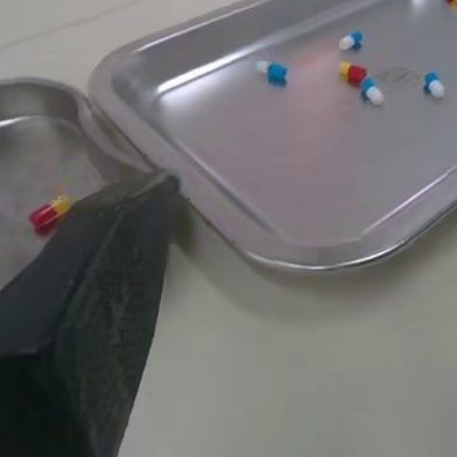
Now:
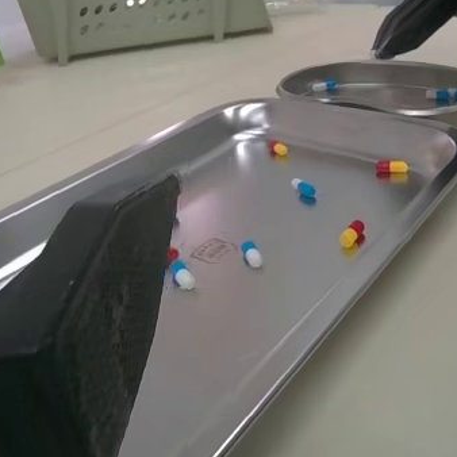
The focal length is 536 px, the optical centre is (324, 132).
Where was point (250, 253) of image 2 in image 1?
[433, 84]
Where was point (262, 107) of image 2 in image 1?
out of view
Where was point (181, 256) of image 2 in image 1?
[369, 75]
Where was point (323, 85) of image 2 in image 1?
out of view
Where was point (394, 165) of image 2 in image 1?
out of view
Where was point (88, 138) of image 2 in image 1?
out of view
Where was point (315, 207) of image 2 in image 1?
out of view
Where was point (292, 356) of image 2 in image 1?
out of view
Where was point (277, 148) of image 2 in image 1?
out of view
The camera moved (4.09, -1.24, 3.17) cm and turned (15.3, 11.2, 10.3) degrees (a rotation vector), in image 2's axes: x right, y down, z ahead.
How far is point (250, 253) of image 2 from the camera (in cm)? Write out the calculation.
Same point in image 1: (433, 84)
Lens distortion: small
Corrected for the turn = (433, 84) rotated by (-15.3, -11.2, -10.3) degrees = (330, 218)
Shift in x = 330 − 250 = 80 px
Pixels from centre = 330 − 324 = 6 px
Depth = (focal length × move right − pixels from centre × move ahead) / shift = (536 × 4.09 − 6 × 3.17) / 80 = (2192.24 − 19.02) / 80 = 2173.22 / 80 = 27.2 cm
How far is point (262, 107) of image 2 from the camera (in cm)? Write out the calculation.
Same point in image 1: out of view, so can't triangulate
Estimated depth ≈ 42.0 cm
